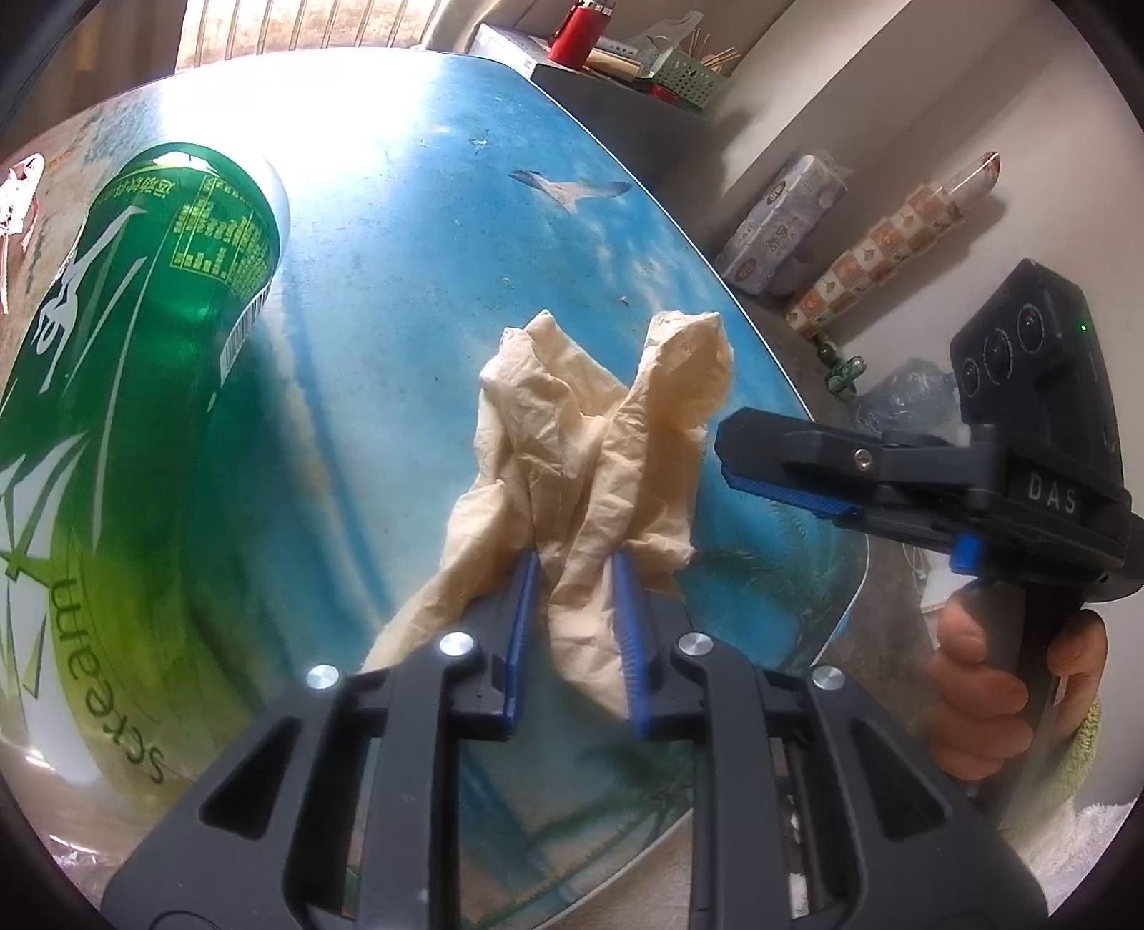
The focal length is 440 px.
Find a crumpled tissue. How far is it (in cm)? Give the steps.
Location: (593, 458)
Endpoints: (477, 465), (693, 551)
Size in pixels = sqrt((693 - 477)^2 + (551 - 465)^2) = 232 px
Actual size ≈ 6.2 cm
Distance from the camera = focal length * actual size / size in pixels = 440 * 6.2 / 232 = 11.8 cm
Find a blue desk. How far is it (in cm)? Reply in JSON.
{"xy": [401, 285], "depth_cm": 14.5}
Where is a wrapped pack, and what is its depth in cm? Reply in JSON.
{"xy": [786, 214], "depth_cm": 107.1}
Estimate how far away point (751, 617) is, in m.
0.153
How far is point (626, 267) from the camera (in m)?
0.214
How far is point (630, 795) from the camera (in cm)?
10.2
